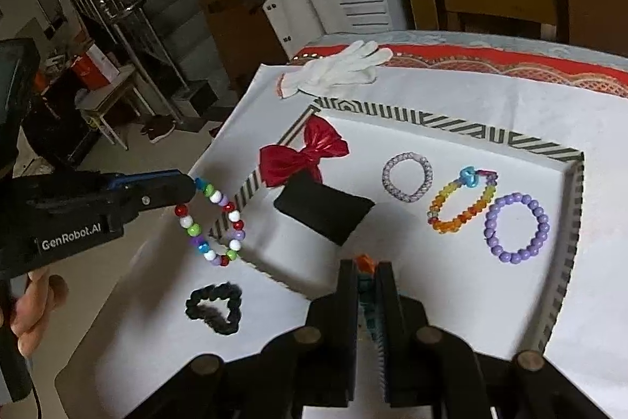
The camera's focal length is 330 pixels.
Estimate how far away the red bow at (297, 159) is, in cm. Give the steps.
Physical size ≈ 10.8 cm
Endpoints: (264, 182), (338, 133)
Apparent size = √((338 − 264)² + (182 − 133)²) = 89 px
Distance = focal length × physical size ÷ apparent size = 330 × 10.8 ÷ 89 = 40.0 cm
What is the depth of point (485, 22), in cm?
87.4
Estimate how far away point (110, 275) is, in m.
1.442
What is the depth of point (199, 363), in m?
0.063
